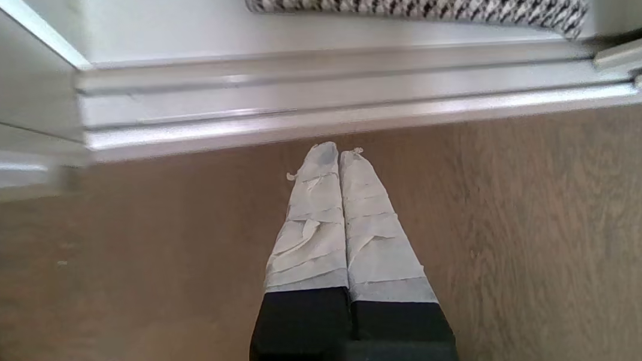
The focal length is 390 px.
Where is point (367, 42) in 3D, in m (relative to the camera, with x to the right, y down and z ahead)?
(0.061, -0.182, 0.515)

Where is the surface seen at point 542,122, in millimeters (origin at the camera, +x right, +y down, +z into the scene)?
(379, -100, 686)

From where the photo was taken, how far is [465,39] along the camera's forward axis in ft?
1.834

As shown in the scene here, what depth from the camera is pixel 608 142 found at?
0.727 metres

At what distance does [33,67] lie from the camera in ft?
1.052

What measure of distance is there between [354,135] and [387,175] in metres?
0.081

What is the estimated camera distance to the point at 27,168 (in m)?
0.373

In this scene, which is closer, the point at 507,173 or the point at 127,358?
the point at 127,358

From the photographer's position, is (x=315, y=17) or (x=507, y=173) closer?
(x=315, y=17)

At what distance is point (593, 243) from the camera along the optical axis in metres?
0.720

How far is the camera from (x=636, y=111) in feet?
2.448

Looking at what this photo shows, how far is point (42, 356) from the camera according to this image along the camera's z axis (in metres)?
0.465

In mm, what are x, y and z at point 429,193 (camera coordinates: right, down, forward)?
(169, 21, 624)

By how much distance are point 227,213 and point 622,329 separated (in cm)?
74.8

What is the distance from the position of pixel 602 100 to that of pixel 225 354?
0.716 meters

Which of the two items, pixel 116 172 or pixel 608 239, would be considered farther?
pixel 608 239

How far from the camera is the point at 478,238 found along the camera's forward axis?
0.649 meters

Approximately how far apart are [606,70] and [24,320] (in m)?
0.892

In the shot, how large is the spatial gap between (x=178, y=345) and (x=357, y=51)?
0.459m

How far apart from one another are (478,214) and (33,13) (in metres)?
0.630

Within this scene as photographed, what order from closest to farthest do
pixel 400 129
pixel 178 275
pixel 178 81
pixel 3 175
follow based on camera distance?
pixel 3 175 → pixel 178 81 → pixel 178 275 → pixel 400 129

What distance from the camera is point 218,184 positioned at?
0.530m

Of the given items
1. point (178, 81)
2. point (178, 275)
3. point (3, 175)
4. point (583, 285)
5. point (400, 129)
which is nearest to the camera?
point (3, 175)
